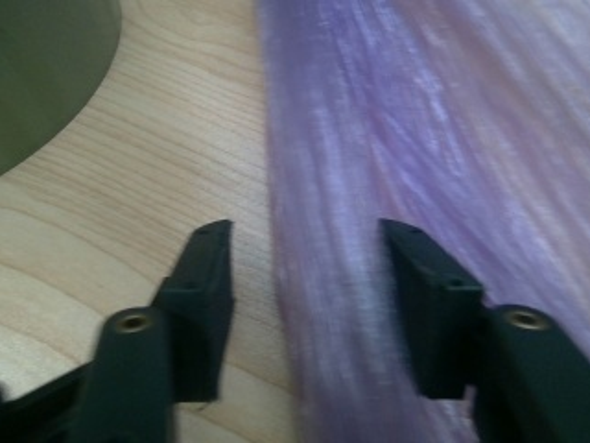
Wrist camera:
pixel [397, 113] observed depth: 12 cm
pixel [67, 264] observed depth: 11 cm
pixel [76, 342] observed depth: 10 cm
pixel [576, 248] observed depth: 11 cm
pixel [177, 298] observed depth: 7 cm
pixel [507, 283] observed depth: 9 cm
